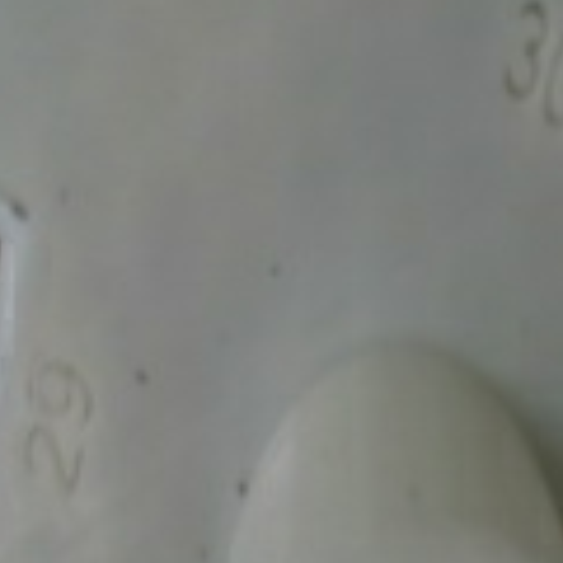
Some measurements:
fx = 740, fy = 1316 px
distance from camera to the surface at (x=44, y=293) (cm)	9.2
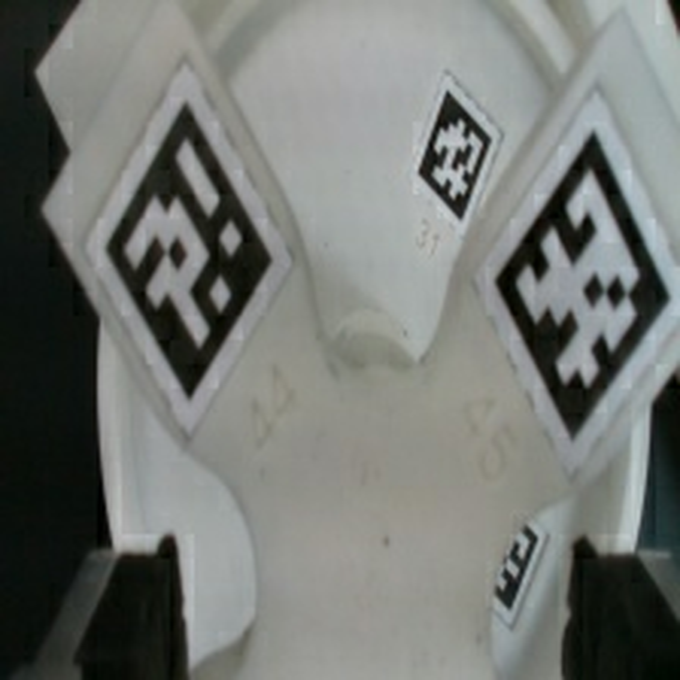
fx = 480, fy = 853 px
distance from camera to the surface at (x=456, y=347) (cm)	7.9
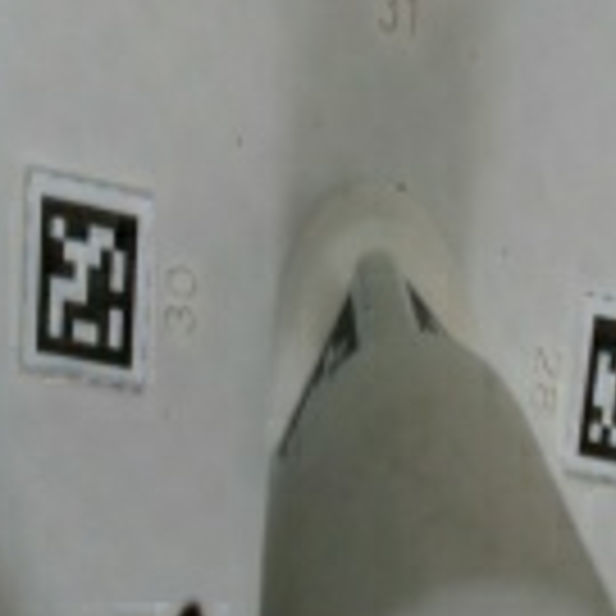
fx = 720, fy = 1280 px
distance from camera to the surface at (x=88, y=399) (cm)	16.7
